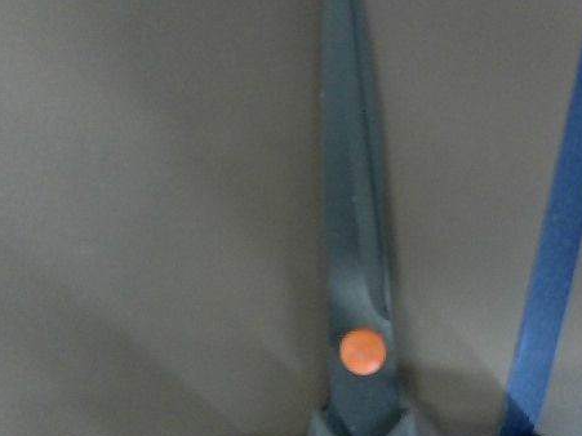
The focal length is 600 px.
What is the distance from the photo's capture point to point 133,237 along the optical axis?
0.133 m

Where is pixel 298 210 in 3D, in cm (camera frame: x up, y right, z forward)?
(0.2, 0.2, 13.3)

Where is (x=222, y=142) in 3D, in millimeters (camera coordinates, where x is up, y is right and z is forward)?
(16, -15, 132)

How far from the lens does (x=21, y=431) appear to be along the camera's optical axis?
138 millimetres

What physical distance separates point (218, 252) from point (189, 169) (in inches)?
0.76

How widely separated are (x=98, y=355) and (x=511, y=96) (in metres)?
0.109

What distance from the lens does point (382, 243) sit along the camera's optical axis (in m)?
0.129

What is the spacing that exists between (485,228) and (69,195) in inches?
3.65

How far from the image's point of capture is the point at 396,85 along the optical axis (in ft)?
0.429

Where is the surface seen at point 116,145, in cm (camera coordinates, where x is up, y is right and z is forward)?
(1.5, -3.7, 13.1)

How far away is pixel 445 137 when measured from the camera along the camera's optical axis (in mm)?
132

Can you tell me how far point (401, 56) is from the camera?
0.130m

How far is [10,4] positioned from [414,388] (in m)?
0.121

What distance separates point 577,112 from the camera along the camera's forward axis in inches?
5.19

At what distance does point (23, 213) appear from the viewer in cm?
13.3

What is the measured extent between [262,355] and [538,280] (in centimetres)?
6.7

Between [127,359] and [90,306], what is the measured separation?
0.047 feet

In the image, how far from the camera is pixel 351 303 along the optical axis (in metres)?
0.127
